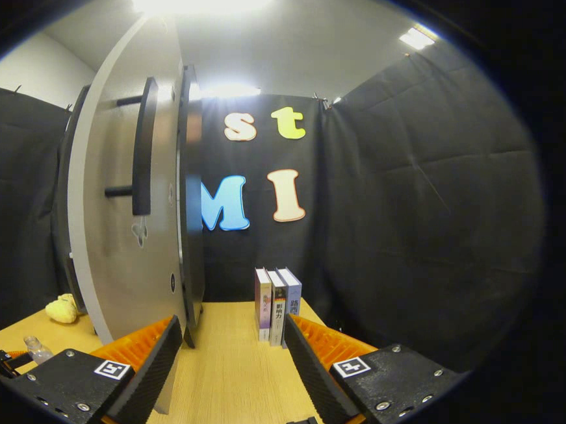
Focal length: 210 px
Depth estimate for point x=347, y=293, please. Give it in centimetres. Answer: The depth is 89.5 cm.
Range to the cabinet door located at x=120, y=247 in centimetres? Answer: That's 13.3 cm.
How much distance separates the camera from point x=303, y=138 in centimetres? Answer: The depth is 115.3 cm.
From the cabinet door located at x=120, y=247, how far is point x=268, y=247 in centimetres? Answer: That's roughly 88.8 cm.
What distance is point x=268, y=247 from the camera at in centimetres? Answer: Maybe 100.4 cm.
